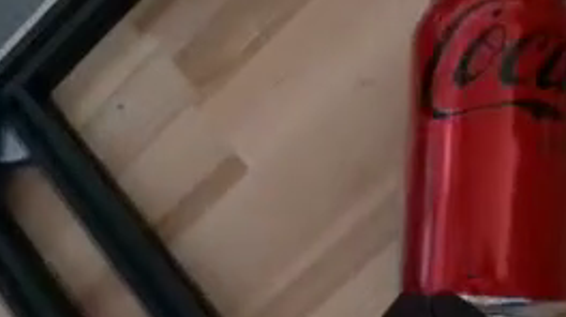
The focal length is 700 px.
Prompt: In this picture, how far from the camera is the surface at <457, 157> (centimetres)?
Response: 22.6 cm

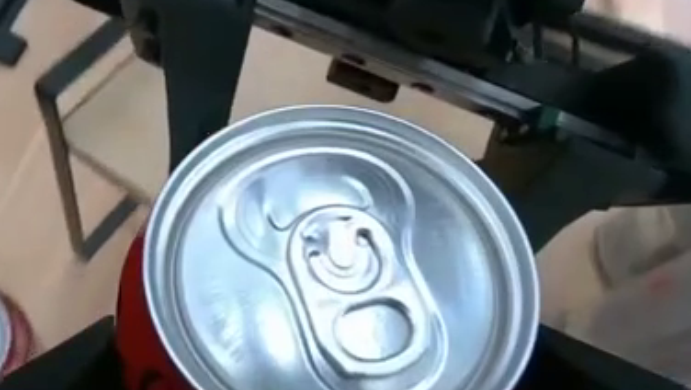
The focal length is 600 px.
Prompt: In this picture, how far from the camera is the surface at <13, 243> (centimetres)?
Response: 36.0 cm

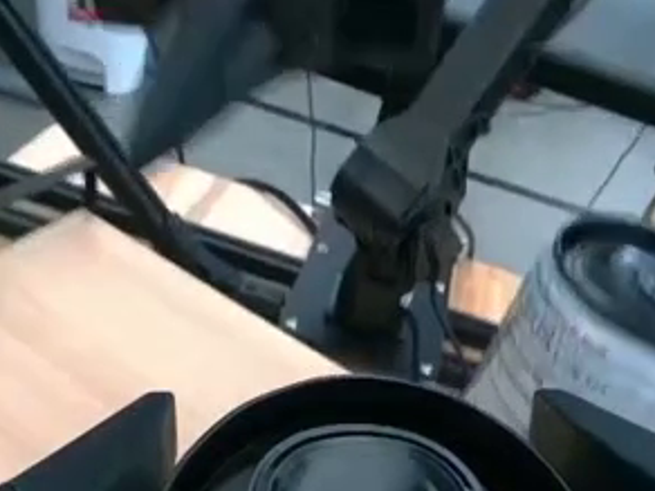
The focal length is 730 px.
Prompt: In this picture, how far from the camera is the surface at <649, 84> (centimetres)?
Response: 81.4 cm

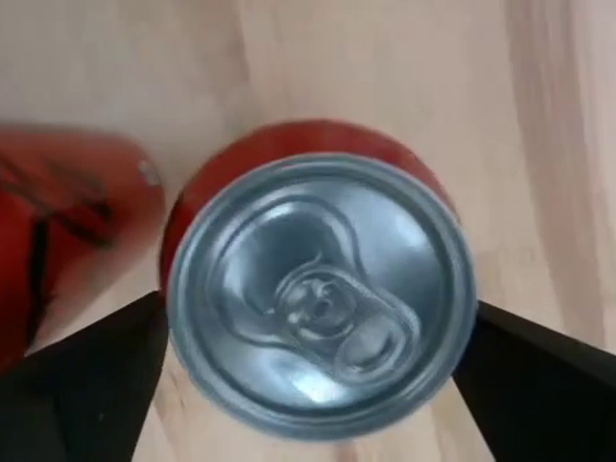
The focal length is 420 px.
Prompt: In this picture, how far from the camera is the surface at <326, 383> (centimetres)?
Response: 8.5 cm

